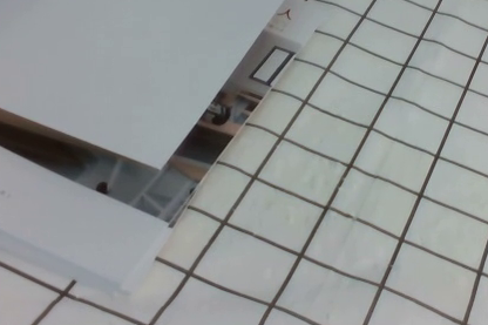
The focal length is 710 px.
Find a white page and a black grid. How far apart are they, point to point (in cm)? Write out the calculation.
White page: pixel (4, 200), depth ~ 36.7 cm
Black grid: pixel (326, 207), depth ~ 40.8 cm
Gap across the image ~ 16.6 cm
Depth gap = 40.8 - 36.7 = 4.1 cm
Total distance = sqrt(gap across the image**2 + depth gap**2) = sqrt(16.6**2 + 4.1**2) = 17.1 cm
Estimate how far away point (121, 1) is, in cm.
46.2
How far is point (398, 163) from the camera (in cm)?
44.2
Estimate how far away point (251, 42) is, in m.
0.457
